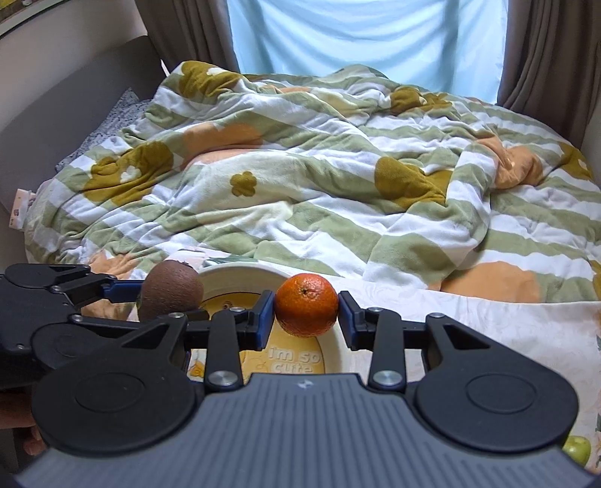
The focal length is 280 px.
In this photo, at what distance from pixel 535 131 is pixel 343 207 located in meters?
0.82

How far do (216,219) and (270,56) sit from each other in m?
1.06

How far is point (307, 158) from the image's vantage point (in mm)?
625

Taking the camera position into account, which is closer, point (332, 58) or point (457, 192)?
point (457, 192)

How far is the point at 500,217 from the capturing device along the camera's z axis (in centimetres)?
52.7

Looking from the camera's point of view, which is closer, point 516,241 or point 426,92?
point 516,241

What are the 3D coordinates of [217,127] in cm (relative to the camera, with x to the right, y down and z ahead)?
(-24.2, -29.0, 72.1)

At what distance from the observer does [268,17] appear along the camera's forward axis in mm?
1059

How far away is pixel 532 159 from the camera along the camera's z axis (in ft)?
1.83

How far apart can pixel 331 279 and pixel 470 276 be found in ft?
0.94

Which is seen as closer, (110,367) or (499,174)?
(110,367)

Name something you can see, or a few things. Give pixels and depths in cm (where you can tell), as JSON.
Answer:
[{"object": "green fruit", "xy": [576, 448]}, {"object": "mandarin", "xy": [306, 305], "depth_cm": 12.5}]

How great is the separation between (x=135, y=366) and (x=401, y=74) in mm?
1385

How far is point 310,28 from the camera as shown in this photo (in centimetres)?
106.0

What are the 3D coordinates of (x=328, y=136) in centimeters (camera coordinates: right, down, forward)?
(6.4, -24.9, 71.0)

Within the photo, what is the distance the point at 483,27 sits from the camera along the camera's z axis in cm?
77.6

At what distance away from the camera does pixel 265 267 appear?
25.0 cm

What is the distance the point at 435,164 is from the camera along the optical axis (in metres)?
0.62
